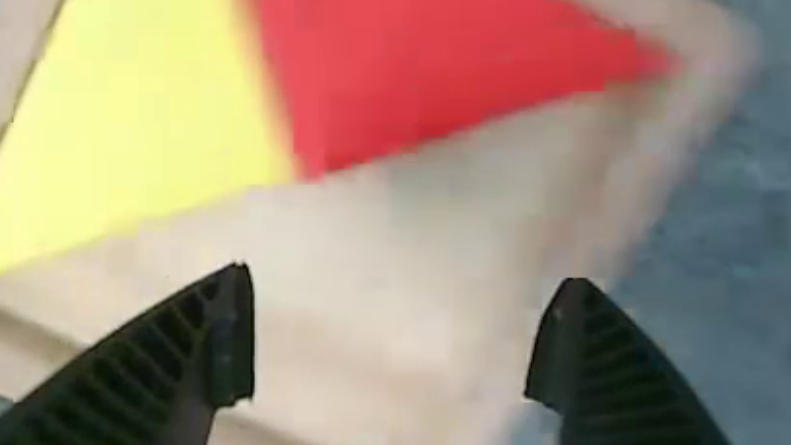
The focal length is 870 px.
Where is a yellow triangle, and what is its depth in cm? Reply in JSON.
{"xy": [144, 119], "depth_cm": 16.3}
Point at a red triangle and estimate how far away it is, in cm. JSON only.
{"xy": [403, 37], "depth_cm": 15.9}
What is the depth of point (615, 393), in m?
0.099
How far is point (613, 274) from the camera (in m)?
0.177
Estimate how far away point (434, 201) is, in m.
0.168
